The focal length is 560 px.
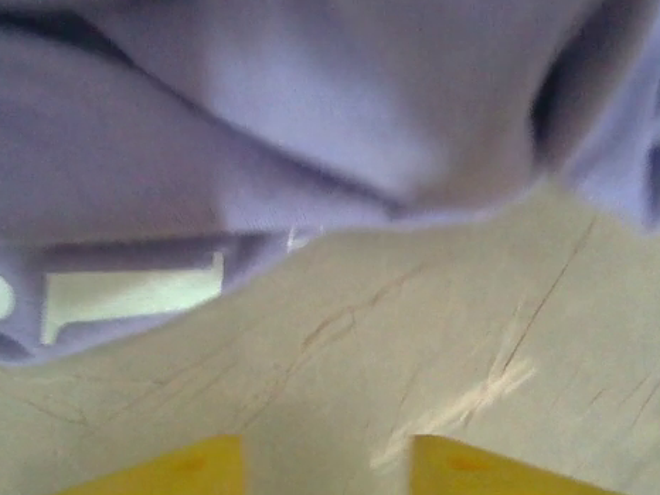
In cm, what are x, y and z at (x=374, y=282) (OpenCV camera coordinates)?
(1.0, 0.8, 12.2)

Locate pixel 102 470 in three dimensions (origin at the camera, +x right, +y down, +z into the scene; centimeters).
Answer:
(-4.2, 4.2, 10.2)

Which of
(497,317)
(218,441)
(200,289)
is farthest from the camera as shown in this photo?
(497,317)

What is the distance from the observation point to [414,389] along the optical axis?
121 millimetres

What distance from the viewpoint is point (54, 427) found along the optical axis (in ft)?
0.33

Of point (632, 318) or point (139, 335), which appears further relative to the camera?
point (632, 318)

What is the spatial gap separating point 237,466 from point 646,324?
0.352ft

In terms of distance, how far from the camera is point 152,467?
77 millimetres

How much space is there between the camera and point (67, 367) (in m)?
0.10

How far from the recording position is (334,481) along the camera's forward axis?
0.11 metres

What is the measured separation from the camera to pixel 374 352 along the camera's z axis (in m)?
0.12

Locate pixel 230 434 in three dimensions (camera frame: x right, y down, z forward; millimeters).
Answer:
(-20, 37, 109)

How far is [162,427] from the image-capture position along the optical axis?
106 millimetres

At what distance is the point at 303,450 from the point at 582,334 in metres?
0.07

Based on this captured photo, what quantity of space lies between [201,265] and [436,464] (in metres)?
0.06

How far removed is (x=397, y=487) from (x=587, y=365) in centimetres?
5.5

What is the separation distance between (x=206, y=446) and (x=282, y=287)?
40mm

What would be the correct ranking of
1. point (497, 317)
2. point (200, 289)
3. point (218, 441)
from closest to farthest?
point (218, 441)
point (200, 289)
point (497, 317)

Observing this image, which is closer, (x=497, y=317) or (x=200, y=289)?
(x=200, y=289)

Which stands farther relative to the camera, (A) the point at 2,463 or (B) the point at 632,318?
(B) the point at 632,318

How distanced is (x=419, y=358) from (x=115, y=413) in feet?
0.21

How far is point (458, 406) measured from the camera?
12.3 cm

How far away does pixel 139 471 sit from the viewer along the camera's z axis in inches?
2.98
